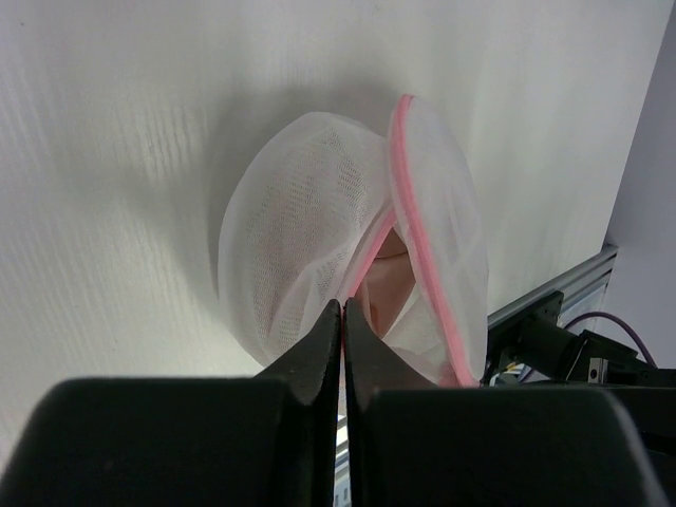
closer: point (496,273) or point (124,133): point (124,133)
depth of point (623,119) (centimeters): 54
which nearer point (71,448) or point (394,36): point (71,448)
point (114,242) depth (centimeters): 20
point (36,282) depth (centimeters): 19
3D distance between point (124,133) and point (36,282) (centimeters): 8
